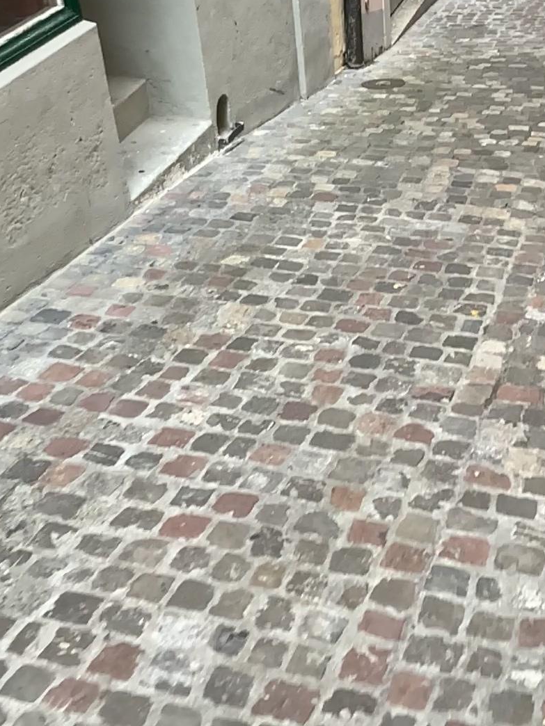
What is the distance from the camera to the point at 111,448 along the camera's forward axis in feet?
9.18

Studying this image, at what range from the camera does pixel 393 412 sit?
2.91 meters

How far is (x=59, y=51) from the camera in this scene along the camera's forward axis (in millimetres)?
3721

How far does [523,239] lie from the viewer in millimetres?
3904

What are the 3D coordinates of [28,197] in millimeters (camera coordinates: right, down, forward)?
(-789, -535, 3591)

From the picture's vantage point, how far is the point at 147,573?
236 cm

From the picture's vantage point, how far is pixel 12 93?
345 centimetres

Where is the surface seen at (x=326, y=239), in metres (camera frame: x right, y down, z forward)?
(0.19, -0.44, 3.97)

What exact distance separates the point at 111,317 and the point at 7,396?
1.71 feet

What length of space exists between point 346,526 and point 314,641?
14.4 inches

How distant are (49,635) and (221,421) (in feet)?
2.74

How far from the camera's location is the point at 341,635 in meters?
2.18

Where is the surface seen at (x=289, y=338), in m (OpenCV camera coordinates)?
(0.05, -0.07, 3.29)

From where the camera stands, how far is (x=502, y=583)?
2.28 meters

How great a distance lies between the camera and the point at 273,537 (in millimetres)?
2462
